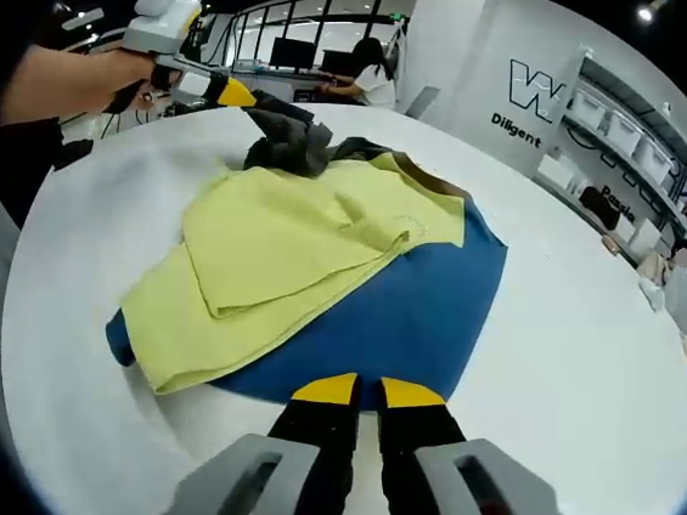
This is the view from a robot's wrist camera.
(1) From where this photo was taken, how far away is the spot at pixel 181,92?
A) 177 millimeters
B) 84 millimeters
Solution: A
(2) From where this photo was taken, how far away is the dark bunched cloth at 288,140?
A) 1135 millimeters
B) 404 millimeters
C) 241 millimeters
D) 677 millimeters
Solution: C
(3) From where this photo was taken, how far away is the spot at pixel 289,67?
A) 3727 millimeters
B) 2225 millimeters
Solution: B
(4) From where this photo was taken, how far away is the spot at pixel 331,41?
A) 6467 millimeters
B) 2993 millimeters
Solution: B
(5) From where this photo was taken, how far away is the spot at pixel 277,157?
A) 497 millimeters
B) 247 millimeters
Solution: B
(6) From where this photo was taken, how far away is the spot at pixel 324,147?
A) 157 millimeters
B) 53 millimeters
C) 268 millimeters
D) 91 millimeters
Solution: C
